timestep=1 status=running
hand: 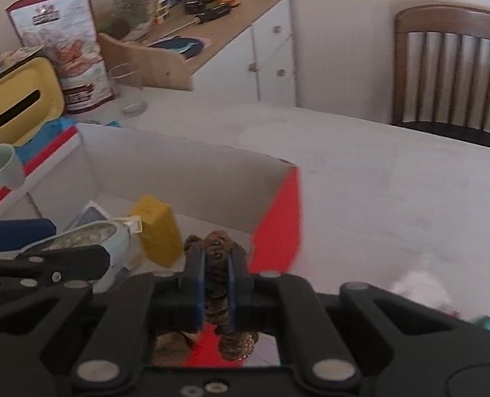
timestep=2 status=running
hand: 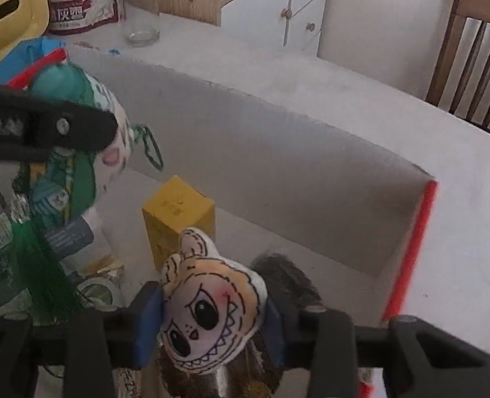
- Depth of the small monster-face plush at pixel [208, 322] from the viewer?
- I'd say 12.6 cm.
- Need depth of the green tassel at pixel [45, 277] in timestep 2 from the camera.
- 18.6 cm or so.
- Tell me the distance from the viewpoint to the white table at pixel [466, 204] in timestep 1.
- Somewhere near 42.5 cm.
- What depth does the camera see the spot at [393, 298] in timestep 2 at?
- It's about 16.4 cm away.
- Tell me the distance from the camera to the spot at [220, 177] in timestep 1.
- Estimated at 39.5 cm.
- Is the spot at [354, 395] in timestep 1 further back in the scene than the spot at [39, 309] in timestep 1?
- no
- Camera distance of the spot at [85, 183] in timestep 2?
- It's about 18.9 cm away.
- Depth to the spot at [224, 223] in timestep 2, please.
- About 31.1 cm from the camera.
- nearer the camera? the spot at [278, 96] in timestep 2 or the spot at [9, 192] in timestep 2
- That's the spot at [9, 192] in timestep 2.
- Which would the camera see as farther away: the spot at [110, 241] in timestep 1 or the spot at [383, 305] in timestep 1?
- Looks like the spot at [110, 241] in timestep 1.
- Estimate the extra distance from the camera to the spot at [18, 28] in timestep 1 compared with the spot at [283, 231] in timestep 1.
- Something like 23.9 cm.
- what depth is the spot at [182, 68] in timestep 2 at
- Estimated at 45.0 cm.
